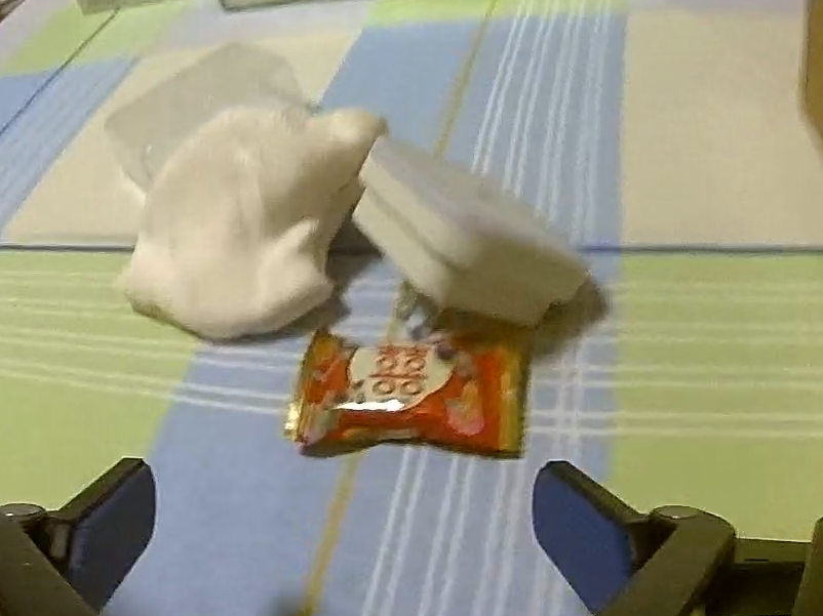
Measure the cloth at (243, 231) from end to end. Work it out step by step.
Physical span ≈ 8.5 cm
Edges: (209, 337), (283, 109)
Span in pixels = √((283 - 209)² + (337 - 109)²) = 240 px
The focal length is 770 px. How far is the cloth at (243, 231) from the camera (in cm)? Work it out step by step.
Distance from the camera = focal length × physical span / span in pixels = 770 × 8.5 / 240 = 27.3 cm
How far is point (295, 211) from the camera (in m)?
0.266
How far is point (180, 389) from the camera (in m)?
0.265
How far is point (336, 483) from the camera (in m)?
0.223
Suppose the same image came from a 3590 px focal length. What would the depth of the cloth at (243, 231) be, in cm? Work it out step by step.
Distance from the camera = focal length × physical span / span in pixels = 3590 × 8.5 / 240 = 127.1 cm
